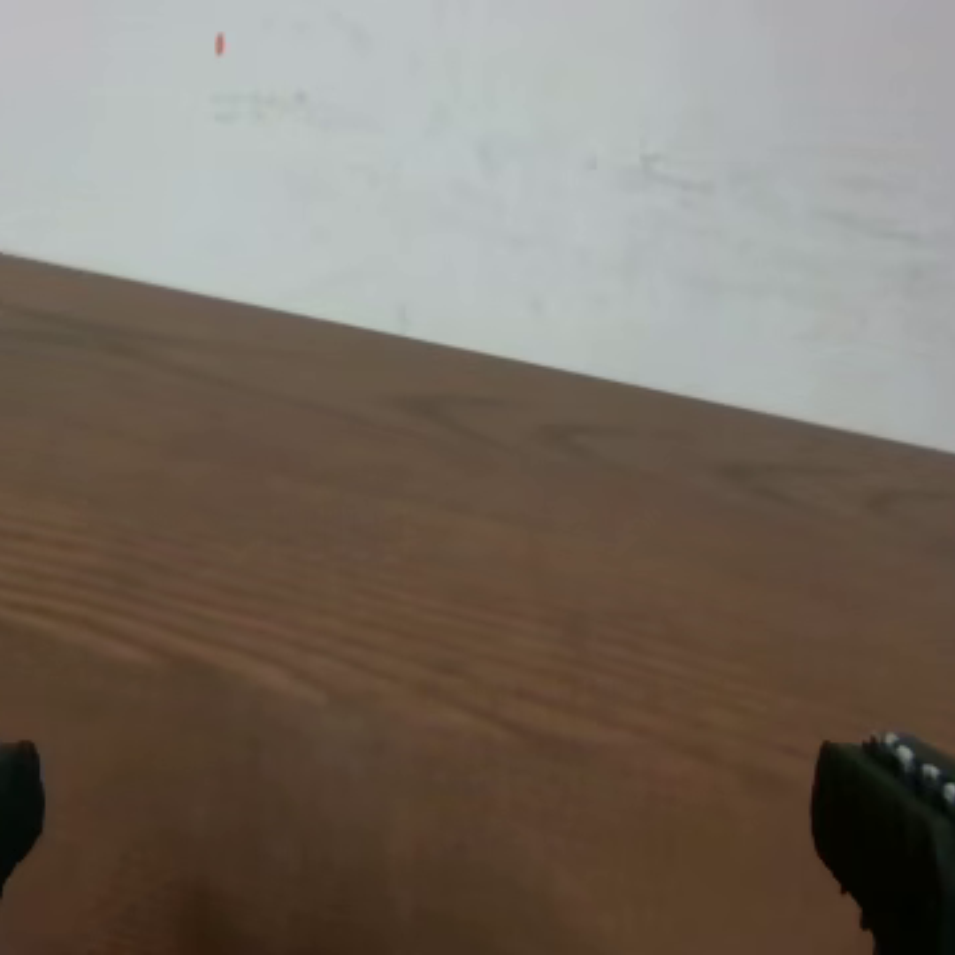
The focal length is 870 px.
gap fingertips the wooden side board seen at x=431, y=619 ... 11 in
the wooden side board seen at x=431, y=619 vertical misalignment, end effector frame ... 6 in down
